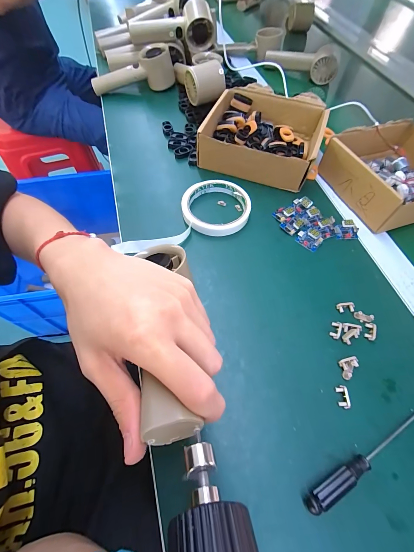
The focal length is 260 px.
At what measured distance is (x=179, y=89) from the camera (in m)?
0.504

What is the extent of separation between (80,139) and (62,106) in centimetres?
9.6

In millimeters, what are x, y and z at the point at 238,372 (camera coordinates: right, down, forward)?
(32, 96, 257)

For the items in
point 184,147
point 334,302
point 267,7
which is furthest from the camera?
point 267,7

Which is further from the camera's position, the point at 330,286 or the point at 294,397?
the point at 330,286

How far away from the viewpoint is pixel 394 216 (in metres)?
0.316

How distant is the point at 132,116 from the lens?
18.95 inches

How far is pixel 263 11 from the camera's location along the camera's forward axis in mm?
817

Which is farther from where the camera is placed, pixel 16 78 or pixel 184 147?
pixel 16 78

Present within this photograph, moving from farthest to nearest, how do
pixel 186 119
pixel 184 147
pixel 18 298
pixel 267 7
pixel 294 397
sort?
1. pixel 267 7
2. pixel 18 298
3. pixel 186 119
4. pixel 184 147
5. pixel 294 397

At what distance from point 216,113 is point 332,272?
0.293 m

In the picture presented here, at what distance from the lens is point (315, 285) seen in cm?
30.3

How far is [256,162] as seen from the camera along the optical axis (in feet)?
1.184

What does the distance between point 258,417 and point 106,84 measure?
0.607m

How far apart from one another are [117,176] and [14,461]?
0.380 meters

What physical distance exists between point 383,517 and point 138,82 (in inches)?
27.35

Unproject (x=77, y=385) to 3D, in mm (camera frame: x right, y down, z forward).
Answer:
(-188, 159, 375)

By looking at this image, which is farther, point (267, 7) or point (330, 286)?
point (267, 7)

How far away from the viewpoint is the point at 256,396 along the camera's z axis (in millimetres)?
246

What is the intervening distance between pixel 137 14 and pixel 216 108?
30.3cm

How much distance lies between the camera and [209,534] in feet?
0.303

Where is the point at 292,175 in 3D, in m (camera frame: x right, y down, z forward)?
(0.119, -0.139, 0.358)

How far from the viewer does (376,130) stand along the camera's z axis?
0.379 m
